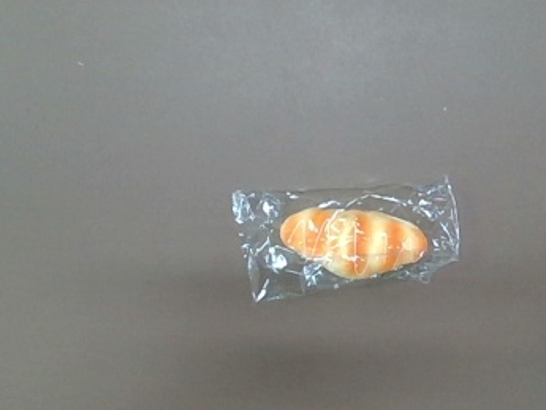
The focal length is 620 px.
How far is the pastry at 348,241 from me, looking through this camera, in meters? 0.580 meters
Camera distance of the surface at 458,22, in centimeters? 55.3 centimeters
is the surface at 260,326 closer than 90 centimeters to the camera yes
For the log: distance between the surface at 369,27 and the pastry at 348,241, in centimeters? 19.7 centimeters
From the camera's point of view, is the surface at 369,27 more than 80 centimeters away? no
